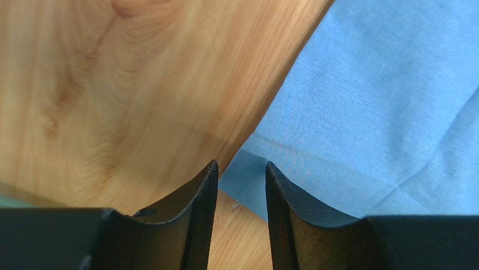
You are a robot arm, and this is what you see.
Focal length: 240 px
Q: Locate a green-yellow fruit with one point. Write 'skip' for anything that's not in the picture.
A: skip
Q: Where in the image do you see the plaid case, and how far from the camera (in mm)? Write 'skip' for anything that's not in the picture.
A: skip
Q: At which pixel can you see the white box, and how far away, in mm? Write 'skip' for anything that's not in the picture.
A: skip
Q: Sideways distance, fingertips to the cloth at pixel <348, 112> (mm)? Write 'skip' for anything that's not in the picture.
A: right 64 millimetres
